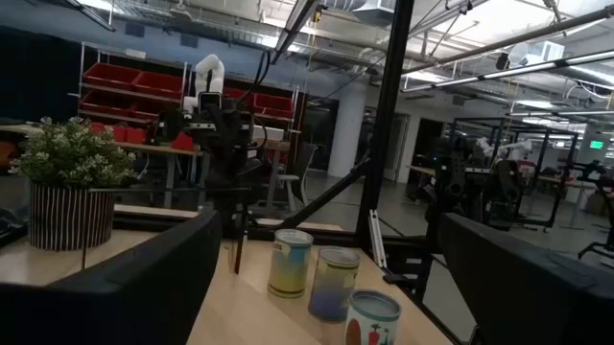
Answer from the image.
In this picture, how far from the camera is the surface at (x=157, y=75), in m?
Somewhere near 4.195 m.
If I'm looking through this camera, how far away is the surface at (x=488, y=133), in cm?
Roughly 457.1 cm from the viewpoint.
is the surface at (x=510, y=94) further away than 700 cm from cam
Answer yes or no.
No.
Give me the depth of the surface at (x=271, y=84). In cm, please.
It's about 465.6 cm away.
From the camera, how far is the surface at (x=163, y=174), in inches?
Maybe 135.5 in.
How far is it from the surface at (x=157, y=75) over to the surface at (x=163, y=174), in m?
Looks like 1.613 m.
